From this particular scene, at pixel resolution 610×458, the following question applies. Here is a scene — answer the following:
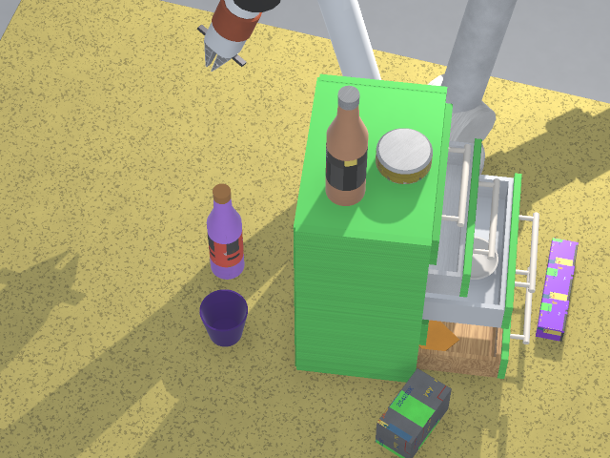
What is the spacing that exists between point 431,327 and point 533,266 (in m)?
0.252

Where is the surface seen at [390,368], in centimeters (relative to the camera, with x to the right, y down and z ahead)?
(14.3, 23.4, 263.6)

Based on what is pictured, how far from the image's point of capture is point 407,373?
264.2 cm

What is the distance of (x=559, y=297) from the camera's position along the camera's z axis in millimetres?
2719

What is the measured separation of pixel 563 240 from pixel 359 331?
461 mm

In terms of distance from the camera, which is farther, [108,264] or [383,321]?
[108,264]

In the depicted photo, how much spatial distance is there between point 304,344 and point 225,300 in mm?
178

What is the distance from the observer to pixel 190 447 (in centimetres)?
260.4

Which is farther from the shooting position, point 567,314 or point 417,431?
point 567,314

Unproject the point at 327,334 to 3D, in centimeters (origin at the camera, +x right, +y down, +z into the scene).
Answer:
(3.6, 17.2, 256.7)

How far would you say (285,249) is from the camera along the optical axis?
2.815 meters

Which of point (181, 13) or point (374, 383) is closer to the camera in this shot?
point (374, 383)

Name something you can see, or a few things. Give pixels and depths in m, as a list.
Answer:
- bottle (346, 151): 2.231 m
- box (557, 289): 2.728 m

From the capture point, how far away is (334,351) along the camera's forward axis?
2.612 metres

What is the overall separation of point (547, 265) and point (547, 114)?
35.2 centimetres

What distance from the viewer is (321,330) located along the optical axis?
2.558 metres

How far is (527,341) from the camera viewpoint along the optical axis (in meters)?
2.652

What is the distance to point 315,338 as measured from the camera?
8.473 feet
